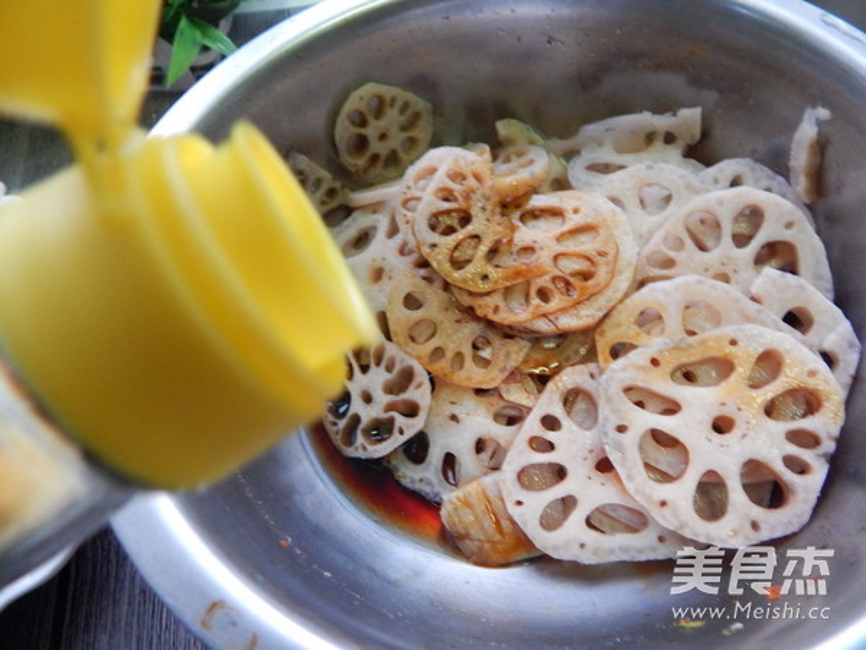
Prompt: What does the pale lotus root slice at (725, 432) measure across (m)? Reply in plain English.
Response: Roughly 0.062 metres.

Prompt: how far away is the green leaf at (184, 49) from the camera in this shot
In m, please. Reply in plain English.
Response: Roughly 0.421 metres from the viewpoint.

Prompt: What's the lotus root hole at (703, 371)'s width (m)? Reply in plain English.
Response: Something like 0.008 metres.

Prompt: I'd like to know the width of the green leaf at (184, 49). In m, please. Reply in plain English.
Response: About 0.010 metres, judging by the image.

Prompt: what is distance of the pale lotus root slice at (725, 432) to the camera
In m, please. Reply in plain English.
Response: About 0.337 metres.

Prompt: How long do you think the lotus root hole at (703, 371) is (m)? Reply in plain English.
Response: I make the lotus root hole at (703, 371) about 0.019 metres.

